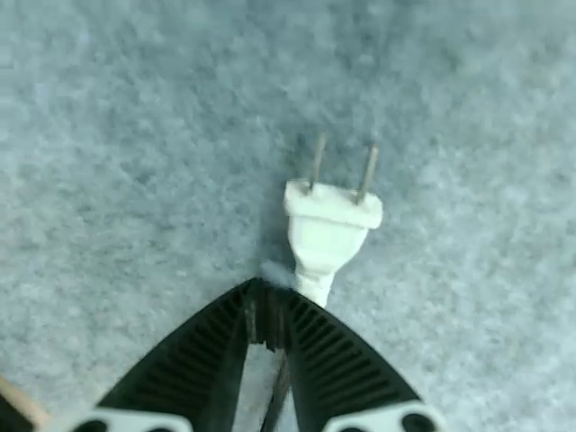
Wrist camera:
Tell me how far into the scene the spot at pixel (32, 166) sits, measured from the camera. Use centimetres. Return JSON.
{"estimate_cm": 10.3}
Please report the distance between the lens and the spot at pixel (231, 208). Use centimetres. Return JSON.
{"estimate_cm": 10.9}
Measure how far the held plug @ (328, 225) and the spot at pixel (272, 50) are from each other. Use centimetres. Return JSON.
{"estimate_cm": 4.3}
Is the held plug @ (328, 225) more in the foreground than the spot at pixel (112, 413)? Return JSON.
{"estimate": false}
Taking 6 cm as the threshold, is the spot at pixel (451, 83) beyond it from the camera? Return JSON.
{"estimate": true}
